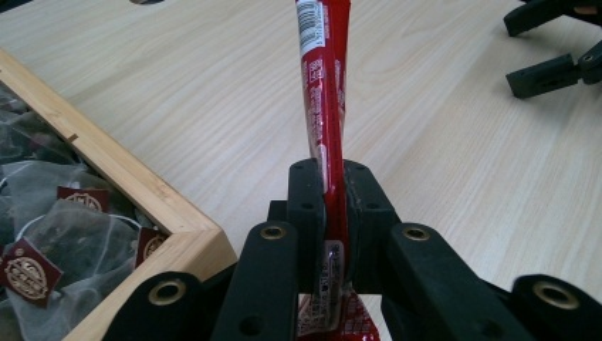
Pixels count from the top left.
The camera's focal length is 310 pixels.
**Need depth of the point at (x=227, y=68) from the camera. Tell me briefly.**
Somewhere near 10.7 inches.

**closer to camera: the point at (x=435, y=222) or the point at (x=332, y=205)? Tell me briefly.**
Going with the point at (x=332, y=205).

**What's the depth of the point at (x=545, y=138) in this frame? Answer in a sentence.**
The camera is 9.2 inches from the point at (x=545, y=138).

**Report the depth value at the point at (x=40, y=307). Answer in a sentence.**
It's roughly 4.2 inches from the lens.

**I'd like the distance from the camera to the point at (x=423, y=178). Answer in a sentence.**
It's roughly 8.3 inches from the lens.

